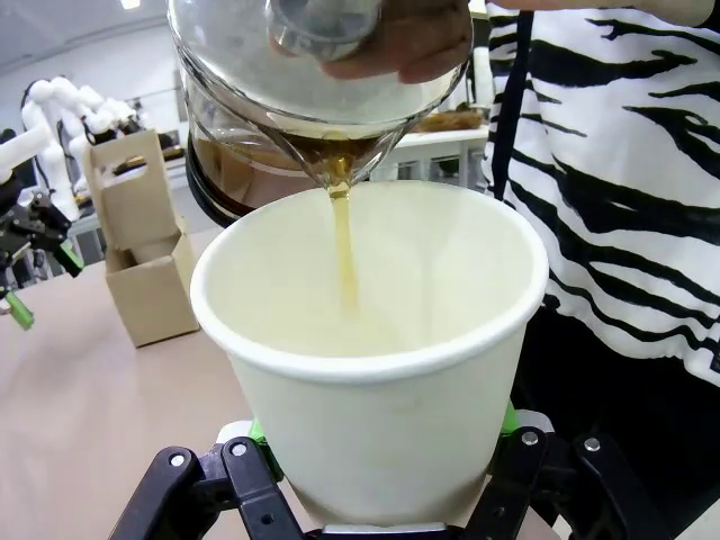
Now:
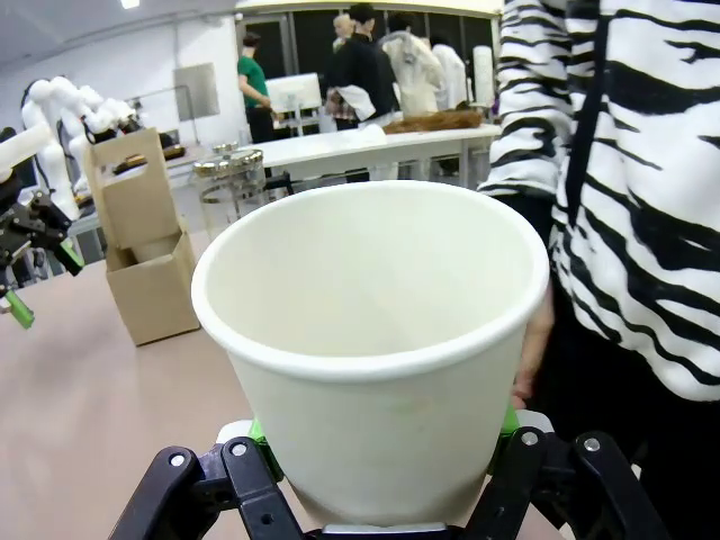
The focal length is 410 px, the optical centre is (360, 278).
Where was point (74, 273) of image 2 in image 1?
[74, 275]
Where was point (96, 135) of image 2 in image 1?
[96, 136]
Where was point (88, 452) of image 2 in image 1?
[88, 453]
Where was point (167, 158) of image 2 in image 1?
[166, 158]
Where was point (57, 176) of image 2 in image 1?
[58, 176]
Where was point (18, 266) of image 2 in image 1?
[18, 266]
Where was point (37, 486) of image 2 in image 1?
[37, 487]
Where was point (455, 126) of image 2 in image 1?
[454, 127]
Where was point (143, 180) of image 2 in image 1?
[142, 181]
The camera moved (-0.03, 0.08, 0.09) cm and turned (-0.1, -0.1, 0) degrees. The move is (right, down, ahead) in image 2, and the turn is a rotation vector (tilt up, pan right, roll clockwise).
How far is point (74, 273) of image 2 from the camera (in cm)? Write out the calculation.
In image 1: (74, 275)
Lens distortion: too large to triangulate
Depth ≈ 37.7 cm
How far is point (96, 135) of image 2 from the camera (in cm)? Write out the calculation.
In image 1: (96, 136)
Lens distortion: too large to triangulate
Depth ≈ 168.4 cm
